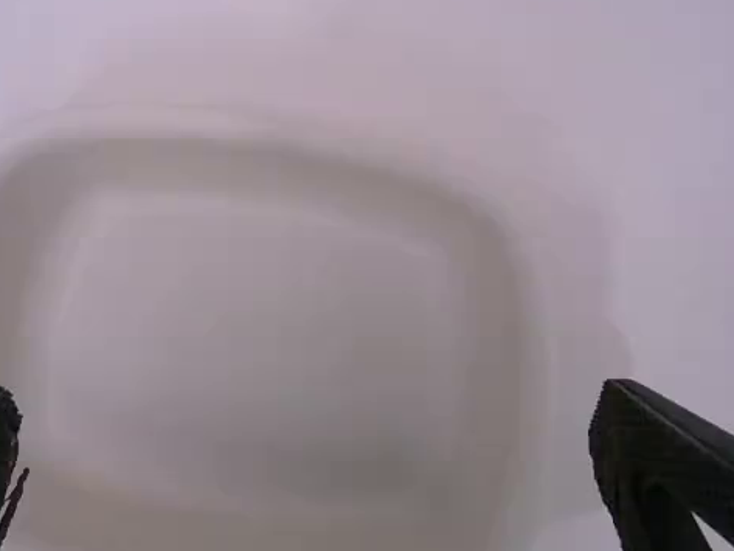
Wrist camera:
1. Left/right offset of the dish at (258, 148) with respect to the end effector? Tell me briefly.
Approximately 1.6 centimetres to the left.
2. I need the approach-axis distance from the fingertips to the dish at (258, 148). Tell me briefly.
I'd say 11.8 centimetres.
